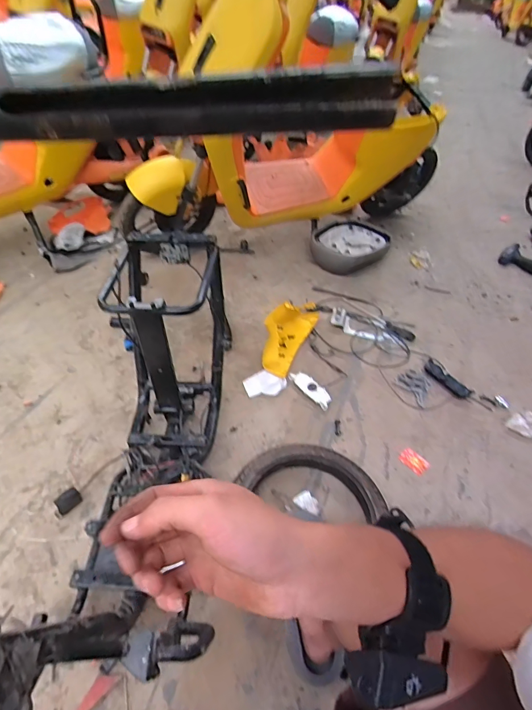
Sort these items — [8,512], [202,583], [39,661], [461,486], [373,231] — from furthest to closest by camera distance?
[373,231], [461,486], [8,512], [39,661], [202,583]

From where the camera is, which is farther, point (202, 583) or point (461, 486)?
point (461, 486)

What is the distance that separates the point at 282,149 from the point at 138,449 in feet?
6.536

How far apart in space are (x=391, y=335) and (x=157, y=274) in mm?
931

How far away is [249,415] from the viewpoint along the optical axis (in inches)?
41.91

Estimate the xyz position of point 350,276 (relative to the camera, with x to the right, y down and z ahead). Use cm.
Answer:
(33.9, -31.4, 154.3)

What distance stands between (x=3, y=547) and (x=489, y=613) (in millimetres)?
904

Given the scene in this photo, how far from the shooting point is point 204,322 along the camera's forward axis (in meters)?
1.277

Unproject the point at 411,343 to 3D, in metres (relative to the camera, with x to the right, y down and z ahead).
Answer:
(0.504, -0.040, 1.326)

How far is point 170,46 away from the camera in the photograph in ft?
6.647

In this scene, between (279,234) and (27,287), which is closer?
(27,287)

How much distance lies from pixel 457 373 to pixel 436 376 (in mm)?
77

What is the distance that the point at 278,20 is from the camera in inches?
34.94

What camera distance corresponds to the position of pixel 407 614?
0.258 meters

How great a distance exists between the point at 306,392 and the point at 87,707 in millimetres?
794

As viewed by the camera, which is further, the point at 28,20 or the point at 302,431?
the point at 28,20

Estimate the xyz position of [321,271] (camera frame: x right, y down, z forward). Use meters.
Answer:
(0.223, -0.337, 1.546)

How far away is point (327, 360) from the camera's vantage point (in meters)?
1.235

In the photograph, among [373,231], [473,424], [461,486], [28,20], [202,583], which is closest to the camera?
[202,583]

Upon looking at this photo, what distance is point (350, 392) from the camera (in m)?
1.148

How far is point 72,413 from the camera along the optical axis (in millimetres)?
1033

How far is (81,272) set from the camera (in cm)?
146.7

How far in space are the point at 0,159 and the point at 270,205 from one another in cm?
103.5
